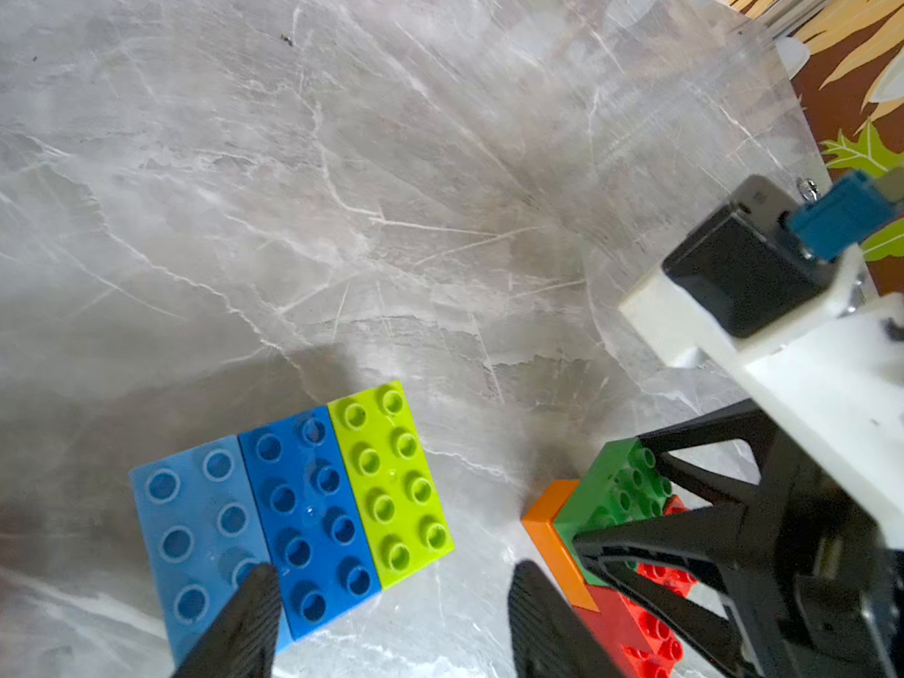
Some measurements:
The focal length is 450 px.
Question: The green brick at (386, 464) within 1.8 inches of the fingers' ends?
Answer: no

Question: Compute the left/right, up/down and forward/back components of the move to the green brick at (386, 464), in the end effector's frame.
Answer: left: 0.1 inches / down: 1.0 inches / forward: 2.5 inches

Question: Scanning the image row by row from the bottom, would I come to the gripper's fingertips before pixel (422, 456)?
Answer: yes

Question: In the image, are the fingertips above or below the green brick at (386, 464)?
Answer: below

